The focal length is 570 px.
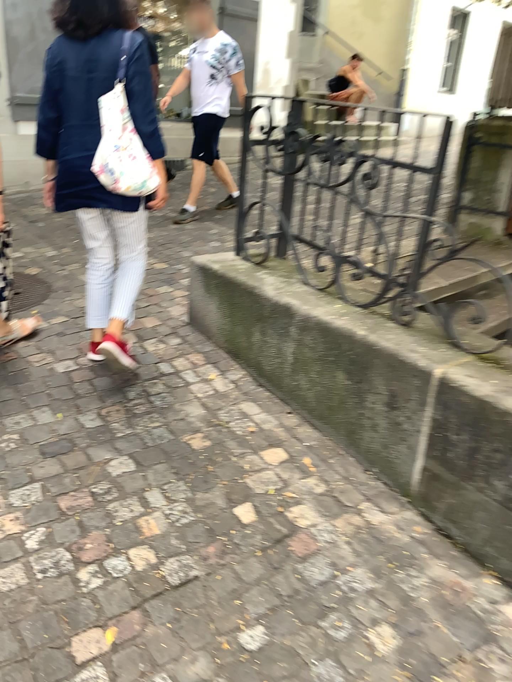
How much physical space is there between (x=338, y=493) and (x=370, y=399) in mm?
367

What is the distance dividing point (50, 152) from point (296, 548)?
1815mm

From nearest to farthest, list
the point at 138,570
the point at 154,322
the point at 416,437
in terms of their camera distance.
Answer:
1. the point at 138,570
2. the point at 416,437
3. the point at 154,322

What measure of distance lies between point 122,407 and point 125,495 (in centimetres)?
54

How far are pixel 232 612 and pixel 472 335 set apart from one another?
4.08 feet

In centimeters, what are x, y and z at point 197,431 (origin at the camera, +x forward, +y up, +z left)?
(233, -40, 24)

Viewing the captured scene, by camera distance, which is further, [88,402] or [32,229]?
[32,229]

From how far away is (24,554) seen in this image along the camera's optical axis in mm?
1682

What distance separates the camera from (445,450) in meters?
1.92

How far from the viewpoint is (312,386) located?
242 centimetres

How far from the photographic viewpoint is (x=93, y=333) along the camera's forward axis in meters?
2.57

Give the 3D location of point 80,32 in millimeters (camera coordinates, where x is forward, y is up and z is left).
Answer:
(2174, 1157, 671)

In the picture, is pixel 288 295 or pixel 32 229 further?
pixel 32 229

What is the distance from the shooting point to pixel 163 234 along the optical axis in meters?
4.49

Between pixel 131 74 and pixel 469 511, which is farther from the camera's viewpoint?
pixel 131 74

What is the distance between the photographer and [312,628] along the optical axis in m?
1.58

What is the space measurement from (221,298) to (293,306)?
593 mm

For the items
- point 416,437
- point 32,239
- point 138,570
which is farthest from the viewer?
point 32,239

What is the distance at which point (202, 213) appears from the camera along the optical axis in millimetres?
4973

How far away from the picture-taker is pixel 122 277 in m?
2.62

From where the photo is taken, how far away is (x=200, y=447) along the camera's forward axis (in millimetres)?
2244

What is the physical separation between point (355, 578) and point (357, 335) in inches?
33.3

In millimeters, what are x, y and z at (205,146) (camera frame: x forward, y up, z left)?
(4766, 1572, 417)
